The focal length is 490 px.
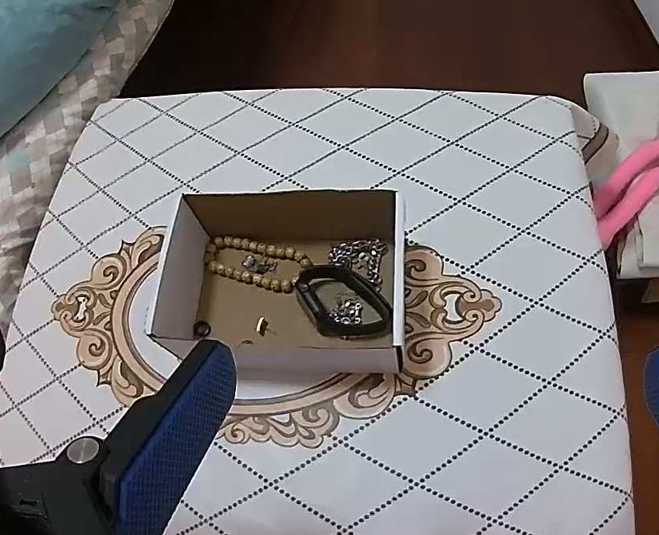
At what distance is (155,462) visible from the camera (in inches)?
3.25

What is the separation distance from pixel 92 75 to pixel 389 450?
58.8cm

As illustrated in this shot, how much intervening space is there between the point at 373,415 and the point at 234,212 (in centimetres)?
18.9

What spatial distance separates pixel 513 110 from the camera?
0.454 m

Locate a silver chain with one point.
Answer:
(358, 258)

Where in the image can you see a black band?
[341,298]

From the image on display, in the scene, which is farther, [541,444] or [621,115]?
[621,115]

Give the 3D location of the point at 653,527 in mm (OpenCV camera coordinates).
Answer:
(495, 458, 599)

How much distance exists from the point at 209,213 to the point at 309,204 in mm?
88

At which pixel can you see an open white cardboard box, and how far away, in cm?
(273, 354), 33.2 cm

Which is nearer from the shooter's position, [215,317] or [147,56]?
[215,317]

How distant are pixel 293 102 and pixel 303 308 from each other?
0.232 m

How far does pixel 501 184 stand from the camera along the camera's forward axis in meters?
0.418

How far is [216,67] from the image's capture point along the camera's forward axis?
1.198 meters

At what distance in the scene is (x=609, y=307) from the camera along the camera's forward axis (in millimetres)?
354

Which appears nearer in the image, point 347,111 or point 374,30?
point 347,111

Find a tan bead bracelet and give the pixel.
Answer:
(253, 262)

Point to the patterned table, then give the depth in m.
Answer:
[409,459], 0.333 m

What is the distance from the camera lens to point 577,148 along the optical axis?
425mm

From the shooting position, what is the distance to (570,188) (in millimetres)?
405

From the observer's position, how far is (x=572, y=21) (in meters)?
1.128

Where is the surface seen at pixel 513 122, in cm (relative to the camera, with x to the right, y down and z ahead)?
(18.1, -14.4, 44.8)
